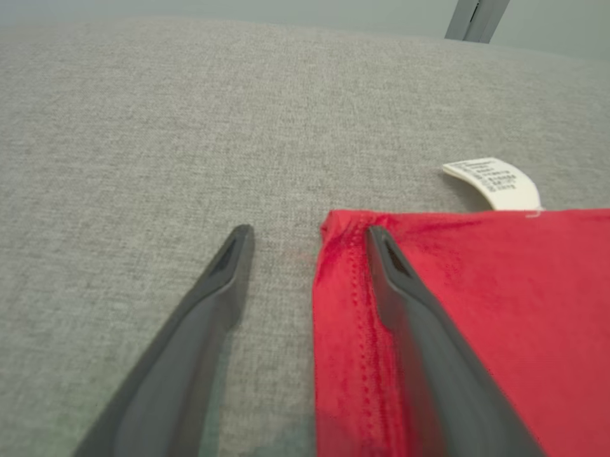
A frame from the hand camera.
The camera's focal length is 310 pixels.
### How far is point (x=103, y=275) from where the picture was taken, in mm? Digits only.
93

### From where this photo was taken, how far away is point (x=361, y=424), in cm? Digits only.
7

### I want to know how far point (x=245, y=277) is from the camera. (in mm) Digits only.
90

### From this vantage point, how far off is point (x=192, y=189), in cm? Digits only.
11

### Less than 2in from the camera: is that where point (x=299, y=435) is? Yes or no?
no

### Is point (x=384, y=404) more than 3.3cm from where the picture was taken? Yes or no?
yes

